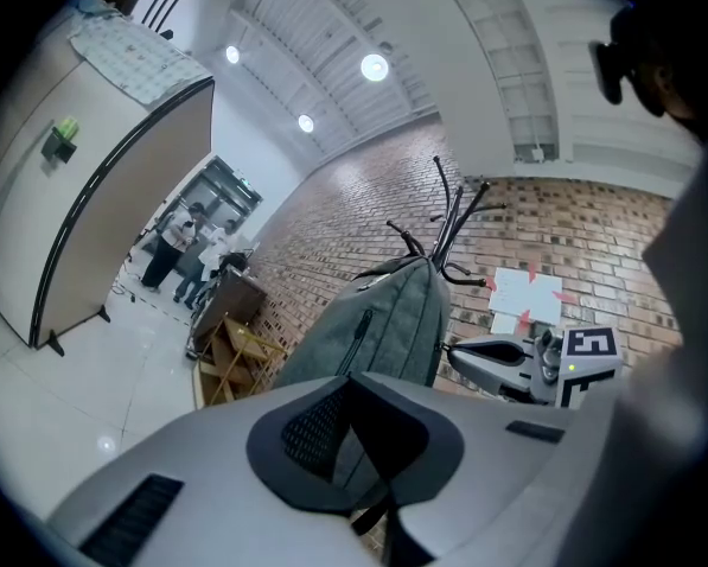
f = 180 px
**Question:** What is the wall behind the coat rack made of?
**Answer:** Brick

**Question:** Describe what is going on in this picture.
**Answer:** A gripper is held up near a grey backpack that hangs by a dark coat rack against a brick wall, with a second gripper to the right. Some papers are taped to the wall with red tape. In the background, people stand on a shiny pale floor beyond a partition, under round ceiling lights.

**Question:** What's the depth to the bag at (380, 332) (m)? Just the number.
**Answer:** 0.23

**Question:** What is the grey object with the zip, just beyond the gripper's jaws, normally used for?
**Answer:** It is used for carrying belongings, usually on a person's back.

